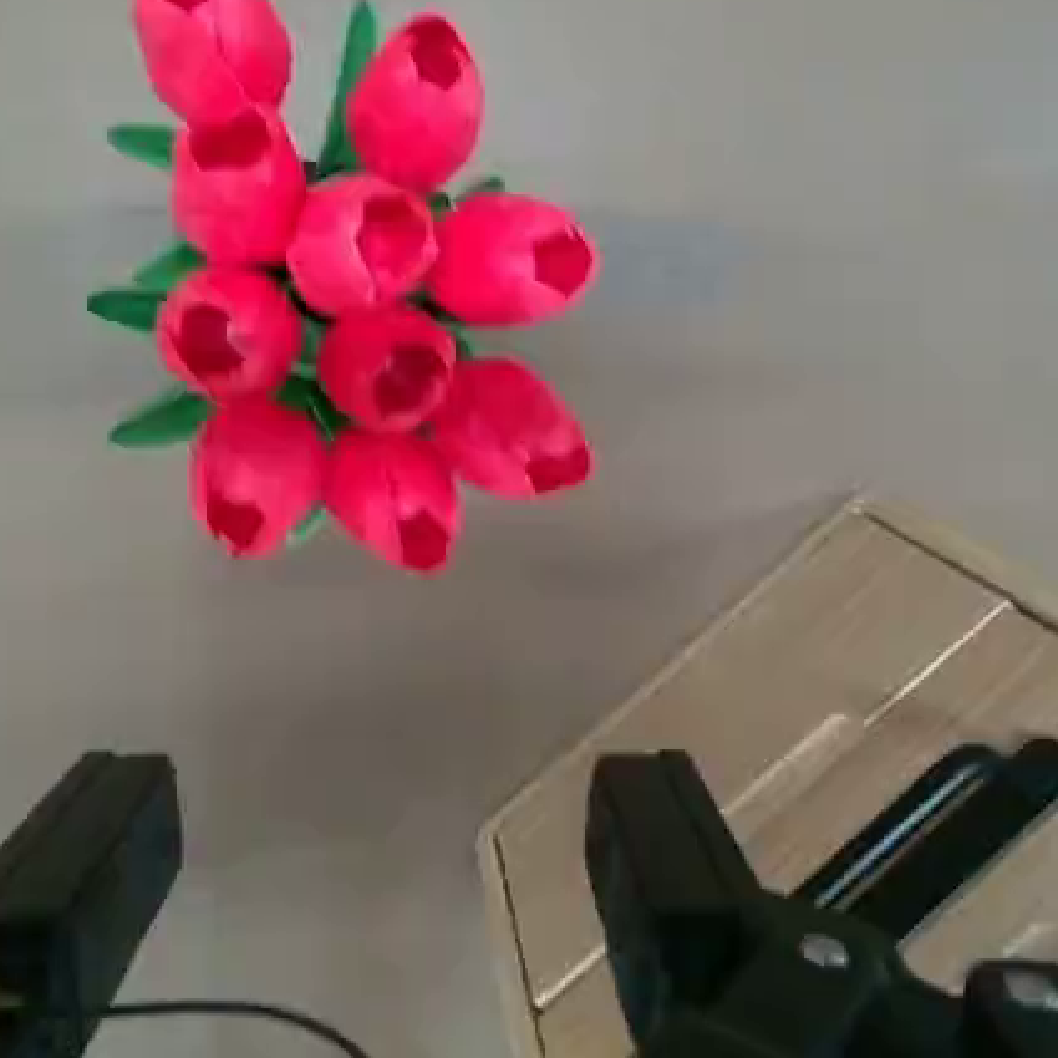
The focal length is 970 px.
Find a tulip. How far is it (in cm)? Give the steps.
Location: (414, 110)
Opposite edges: (361, 72), (479, 131)
Size in pixels = sqrt((479 - 361)**2 + (131 - 72)**2) = 132 px
Actual size ~ 3.1 cm
Distance from the camera = focal length * actual size / size in pixels = 970 * 3.1 / 132 = 22.8 cm
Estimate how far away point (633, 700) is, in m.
0.613
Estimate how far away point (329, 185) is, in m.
0.221
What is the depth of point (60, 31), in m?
0.502
